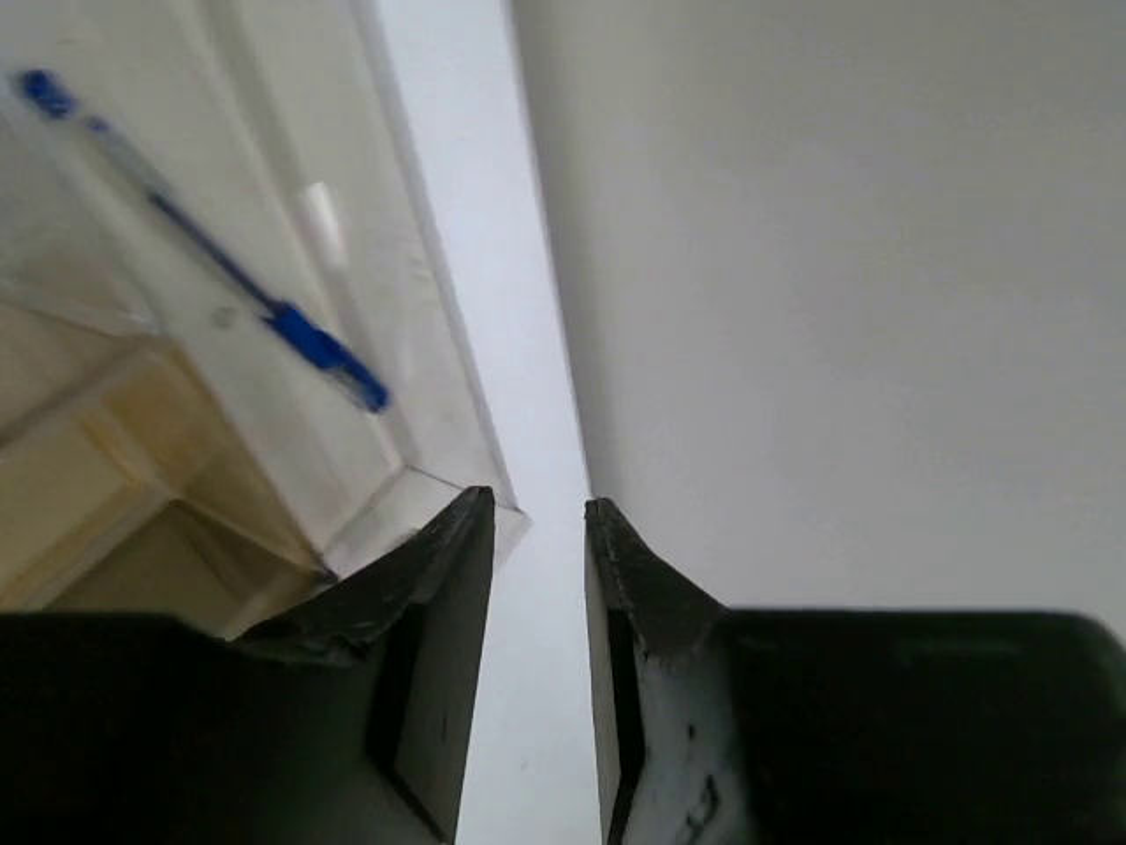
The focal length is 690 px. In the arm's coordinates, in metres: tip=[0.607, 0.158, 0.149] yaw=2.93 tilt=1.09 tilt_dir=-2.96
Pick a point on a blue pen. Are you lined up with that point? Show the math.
Blue pen: pixel (41, 87)
Going straight down, the gripper lands at: (185, 379)
Offset right in the picture: about -0.013 m
Offset up in the picture: about 0.078 m
Picture right, in the arm's axes = (cos(yaw), sin(yaw)) = (cos(2.93), sin(2.93)) = (-0.978, 0.210)
Picture up, in the arm's axes = (-sin(yaw), cos(yaw)) = (-0.210, -0.978)
Move = offset right * picture right + offset up * picture up = -0.013 * (-0.978, 0.210) + 0.078 * (-0.210, -0.978) = (-0.004, -0.079) m
New position = tip + move = (0.607, 0.158) + (-0.004, -0.079) = (0.603, 0.079) m
Length of the move = sqrt((-0.004)^2 + (-0.079)^2) = 0.079 m
Lined up (within 0.02 m)? 0.079 >= 0.02, so no
